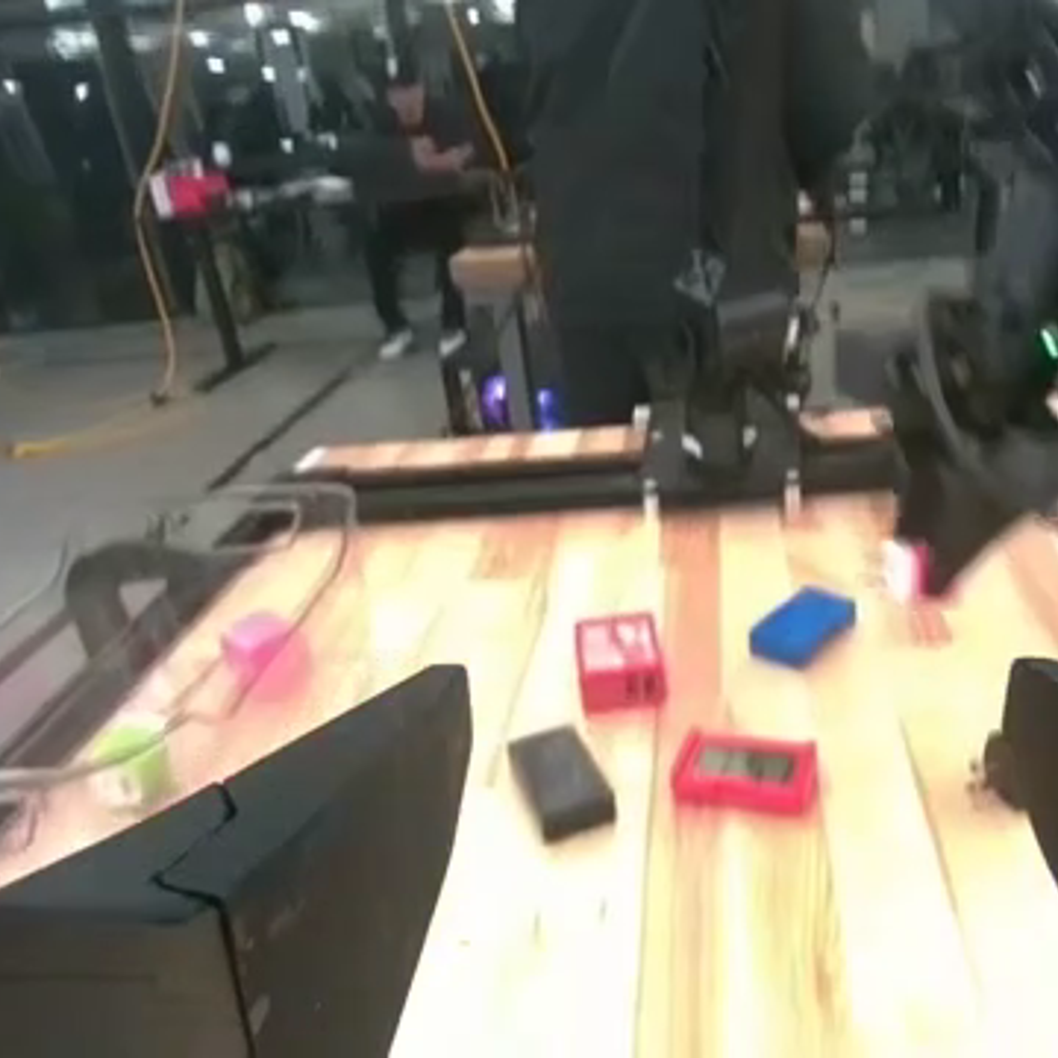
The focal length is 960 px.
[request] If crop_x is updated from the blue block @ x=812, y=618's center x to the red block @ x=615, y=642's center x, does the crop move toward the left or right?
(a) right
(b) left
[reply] b
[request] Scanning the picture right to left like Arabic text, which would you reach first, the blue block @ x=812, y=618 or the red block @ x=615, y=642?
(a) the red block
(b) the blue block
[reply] b
